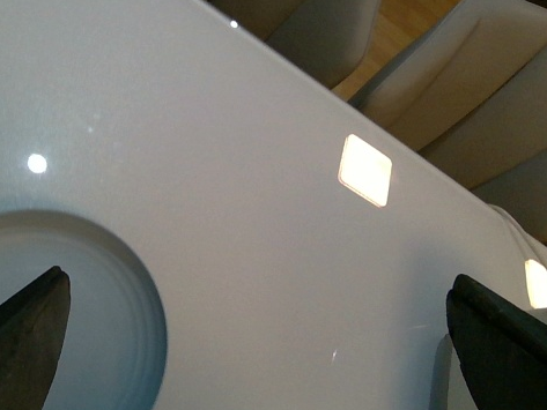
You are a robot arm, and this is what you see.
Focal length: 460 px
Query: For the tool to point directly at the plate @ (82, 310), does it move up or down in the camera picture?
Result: down
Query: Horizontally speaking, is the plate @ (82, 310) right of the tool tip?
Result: nope
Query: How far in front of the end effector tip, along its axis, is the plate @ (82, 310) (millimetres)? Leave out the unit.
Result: 191
